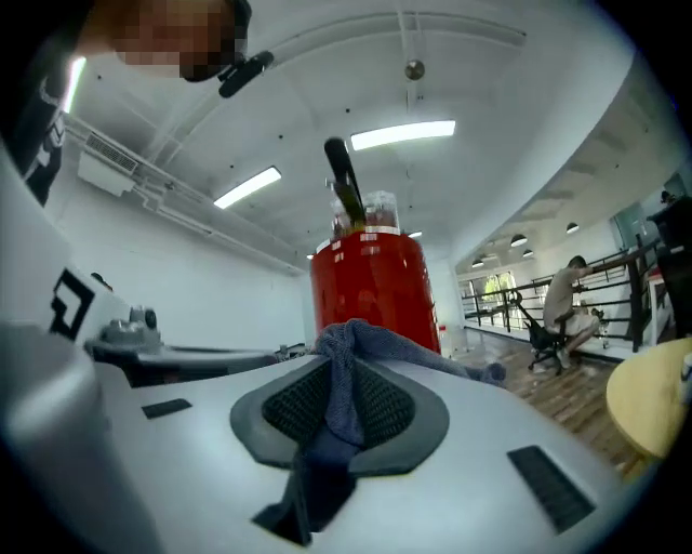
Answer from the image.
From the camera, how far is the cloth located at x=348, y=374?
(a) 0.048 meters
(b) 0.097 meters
b
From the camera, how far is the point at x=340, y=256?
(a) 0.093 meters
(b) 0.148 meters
b
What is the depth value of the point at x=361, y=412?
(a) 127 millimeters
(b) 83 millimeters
b
